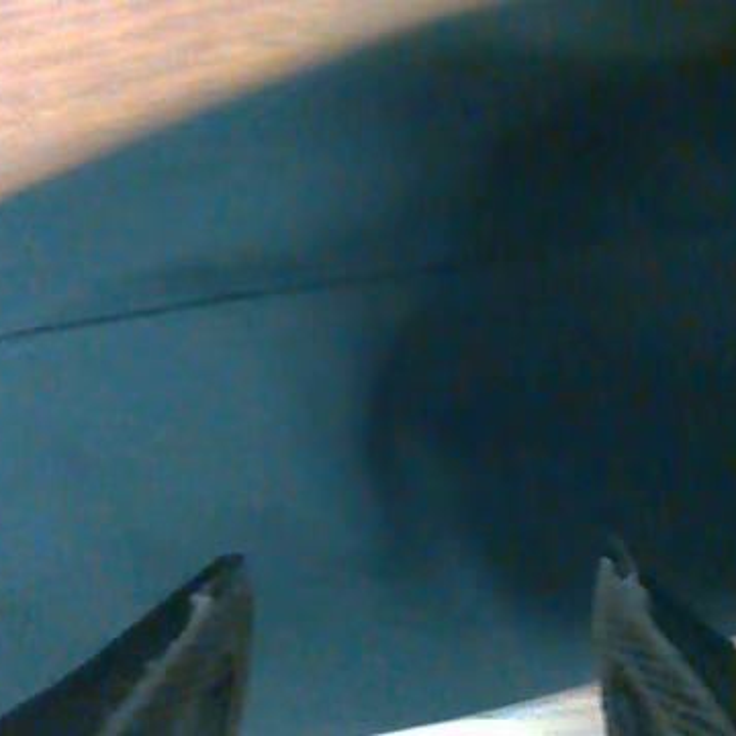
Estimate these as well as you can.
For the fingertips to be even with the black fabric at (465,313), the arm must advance 7 centimetres.
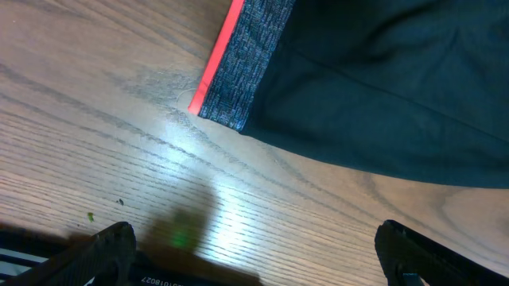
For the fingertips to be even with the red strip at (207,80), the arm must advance 13 centimetres.
